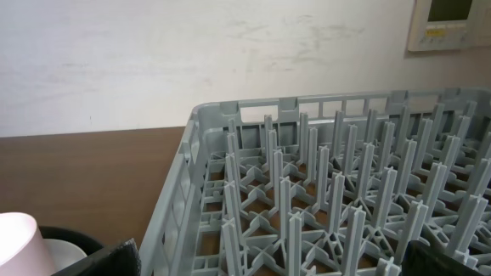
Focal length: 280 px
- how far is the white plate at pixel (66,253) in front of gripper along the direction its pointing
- Approximately 14.9cm
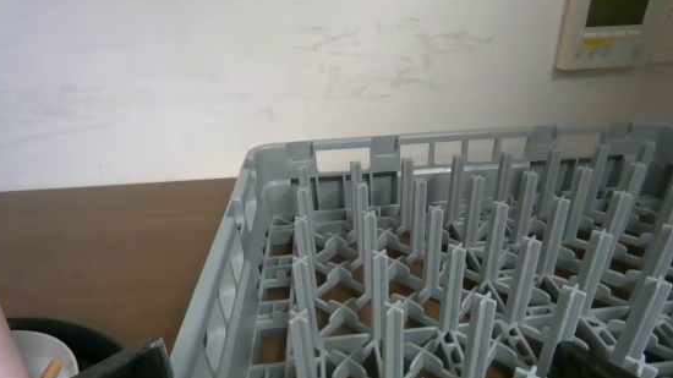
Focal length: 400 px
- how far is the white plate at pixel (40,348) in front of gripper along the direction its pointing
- Approximately 15.2cm
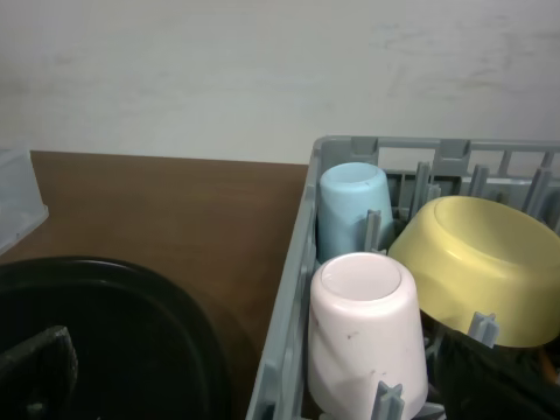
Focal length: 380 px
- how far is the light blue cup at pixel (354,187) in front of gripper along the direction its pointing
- Approximately 22.5cm
